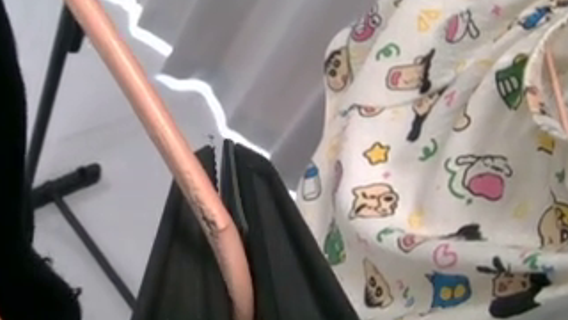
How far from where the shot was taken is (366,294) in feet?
1.797

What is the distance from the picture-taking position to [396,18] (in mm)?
599

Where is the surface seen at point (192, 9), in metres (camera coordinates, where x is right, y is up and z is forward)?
(-0.235, 0.384, 1.454)

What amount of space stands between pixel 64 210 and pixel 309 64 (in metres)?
0.617

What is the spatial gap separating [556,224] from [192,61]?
1246 mm

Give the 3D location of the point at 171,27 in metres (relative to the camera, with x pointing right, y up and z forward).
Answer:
(-0.308, 0.361, 1.542)

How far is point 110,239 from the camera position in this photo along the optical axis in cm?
116.7

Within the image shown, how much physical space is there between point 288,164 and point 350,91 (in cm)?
85.7

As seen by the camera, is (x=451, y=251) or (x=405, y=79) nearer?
(x=451, y=251)

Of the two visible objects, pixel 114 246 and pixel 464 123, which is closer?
pixel 464 123

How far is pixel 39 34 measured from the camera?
140.9cm

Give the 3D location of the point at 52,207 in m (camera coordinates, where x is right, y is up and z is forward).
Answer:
(-0.486, -0.099, 1.138)

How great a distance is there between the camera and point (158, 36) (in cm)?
159.0

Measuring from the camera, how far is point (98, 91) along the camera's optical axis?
4.557ft

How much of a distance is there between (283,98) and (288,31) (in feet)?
0.543

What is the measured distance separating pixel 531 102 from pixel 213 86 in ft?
3.898

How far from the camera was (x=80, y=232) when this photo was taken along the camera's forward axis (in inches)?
44.72

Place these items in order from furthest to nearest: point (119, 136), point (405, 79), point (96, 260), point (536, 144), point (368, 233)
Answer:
1. point (119, 136)
2. point (96, 260)
3. point (405, 79)
4. point (368, 233)
5. point (536, 144)

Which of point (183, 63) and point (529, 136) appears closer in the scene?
point (529, 136)

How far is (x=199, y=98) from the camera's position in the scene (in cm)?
154.4

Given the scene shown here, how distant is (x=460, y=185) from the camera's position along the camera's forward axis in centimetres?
47.6

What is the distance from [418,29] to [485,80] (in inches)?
5.53

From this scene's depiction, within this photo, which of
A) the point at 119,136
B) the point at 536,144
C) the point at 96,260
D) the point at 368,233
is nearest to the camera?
the point at 536,144
